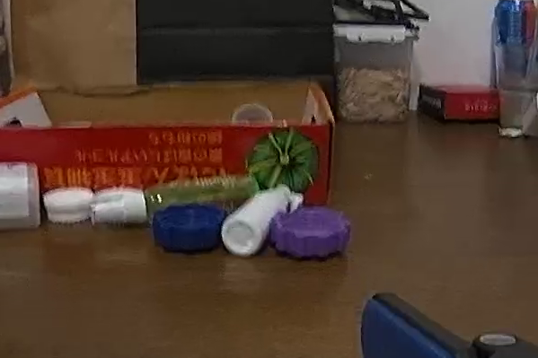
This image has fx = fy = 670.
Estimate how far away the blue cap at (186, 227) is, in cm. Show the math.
Actual size: about 4.7 cm
Opposite edges: (152, 227), (221, 227)
Apparent size = 221 - 152 = 69 px
Distance from the camera = focal length * actual size / apparent size = 670 * 4.7 / 69 = 45.6 cm
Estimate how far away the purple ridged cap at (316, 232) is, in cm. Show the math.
Actual size: about 5.3 cm
Opposite edges: (269, 232), (349, 232)
Apparent size = 349 - 269 = 80 px
Distance from the camera = focal length * actual size / apparent size = 670 * 5.3 / 80 = 44.4 cm
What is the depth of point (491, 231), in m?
0.459
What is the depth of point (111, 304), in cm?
38.7
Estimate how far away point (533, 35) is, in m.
0.826
